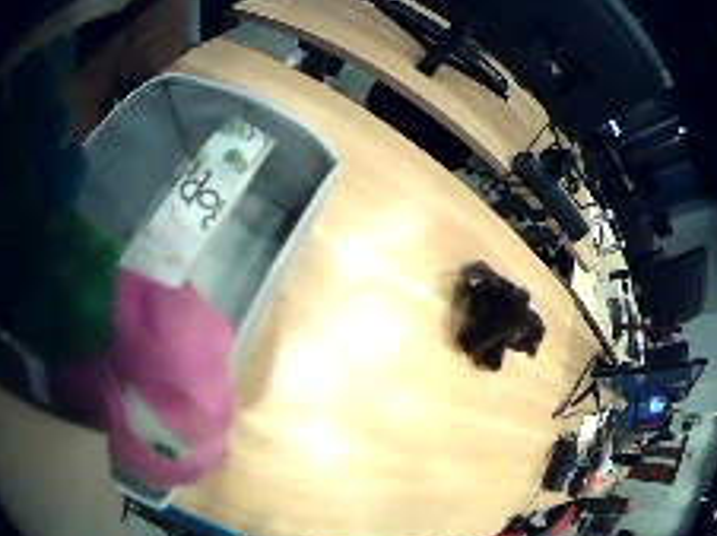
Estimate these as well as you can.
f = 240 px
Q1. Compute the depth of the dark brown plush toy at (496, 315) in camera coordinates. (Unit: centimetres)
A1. ~35.5 centimetres.

